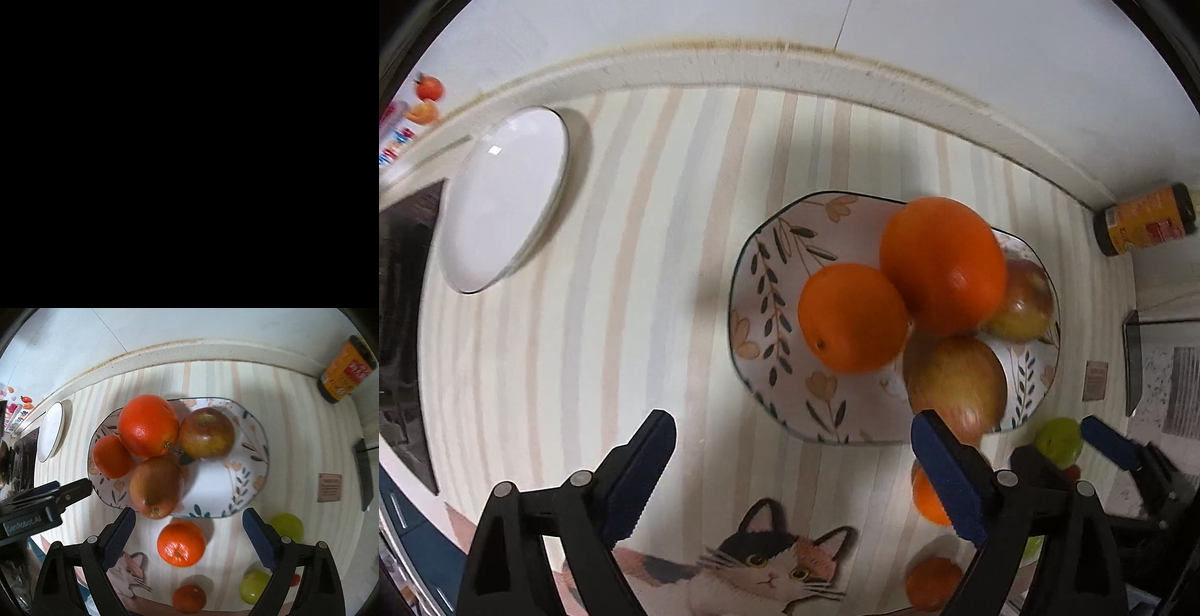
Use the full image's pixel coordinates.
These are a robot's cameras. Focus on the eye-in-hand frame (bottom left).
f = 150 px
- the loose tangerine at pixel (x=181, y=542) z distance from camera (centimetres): 15.6
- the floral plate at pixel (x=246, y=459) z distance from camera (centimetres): 18.3
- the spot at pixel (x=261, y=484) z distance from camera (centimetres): 16.2
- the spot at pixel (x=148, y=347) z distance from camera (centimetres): 19.3
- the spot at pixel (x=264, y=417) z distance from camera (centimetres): 19.4
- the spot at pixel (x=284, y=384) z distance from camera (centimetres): 19.0
